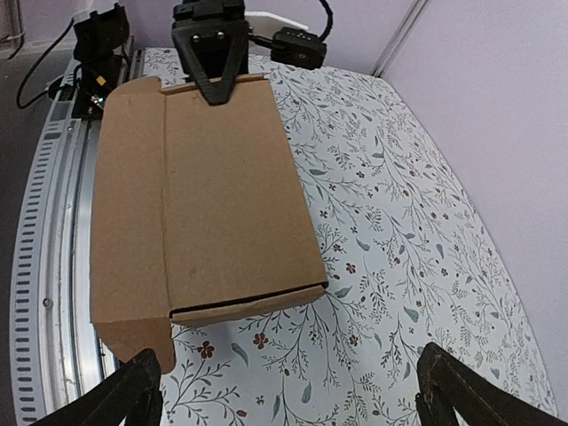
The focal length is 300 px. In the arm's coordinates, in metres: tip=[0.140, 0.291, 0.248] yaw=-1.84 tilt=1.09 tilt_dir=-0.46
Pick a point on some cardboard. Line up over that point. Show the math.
Cardboard: at (204, 237)
Going straight down, the gripper lands at: (213, 388)
Gap right in the picture ≈ -0.031 m
Gap up in the picture ≈ 0.080 m
Picture right, in the arm's axes = (cos(yaw), sin(yaw)) = (cos(-1.84), sin(-1.84)) = (-0.266, -0.964)
Picture up, in the arm's axes = (-sin(yaw), cos(yaw)) = (0.964, -0.266)
Move = gap right * picture right + gap up * picture up = -0.031 * (-0.266, -0.964) + 0.080 * (0.964, -0.266) = (0.085, 0.009) m
Target = tip + move = (0.140, 0.291) + (0.085, 0.009) = (0.225, 0.300) m
Length of the move = sqrt(0.085^2 + 0.009^2) = 0.085 m
Lined up before the move (within 0.02 m)? 0.085 >= 0.02, so no
